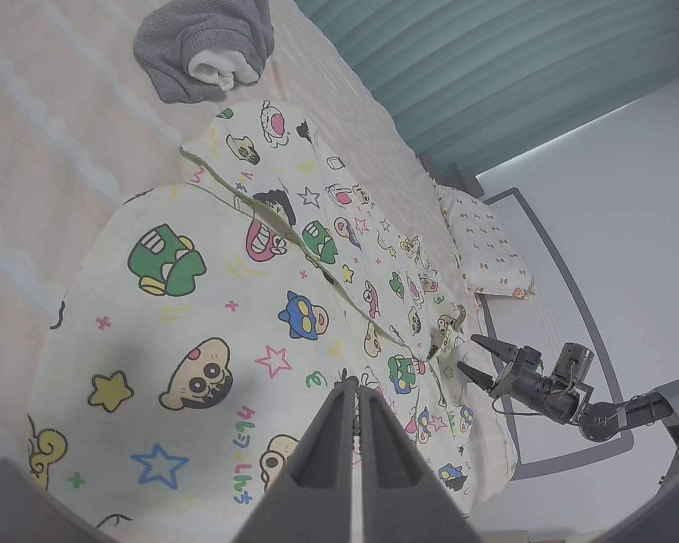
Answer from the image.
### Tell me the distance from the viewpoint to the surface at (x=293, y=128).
Roughly 29 centimeters.

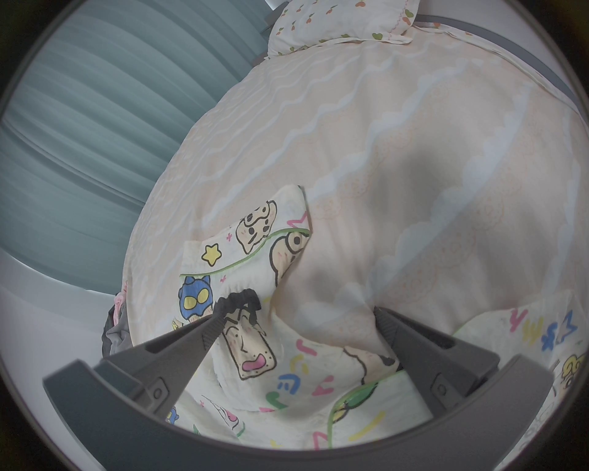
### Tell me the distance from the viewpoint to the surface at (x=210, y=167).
Roughly 25 centimeters.

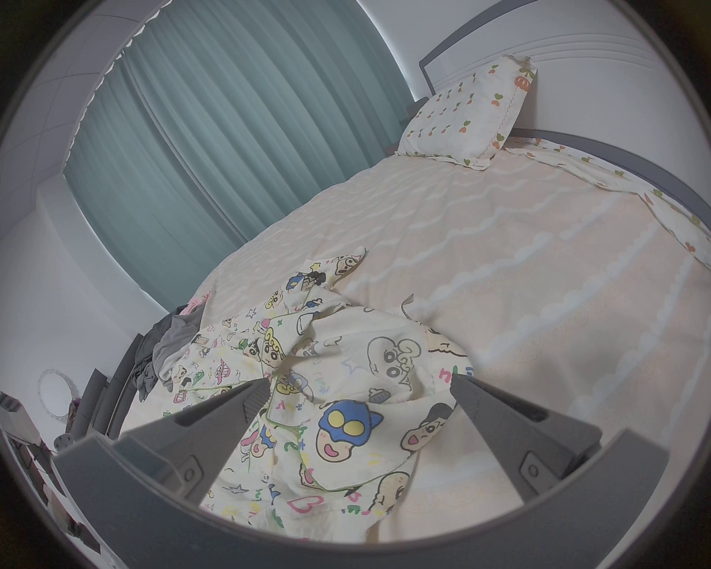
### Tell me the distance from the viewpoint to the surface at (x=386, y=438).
Roughly 10 centimeters.

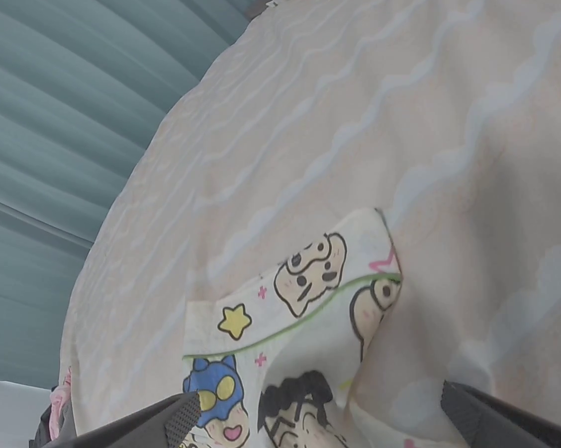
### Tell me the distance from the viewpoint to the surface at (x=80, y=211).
Roughly 115 centimeters.

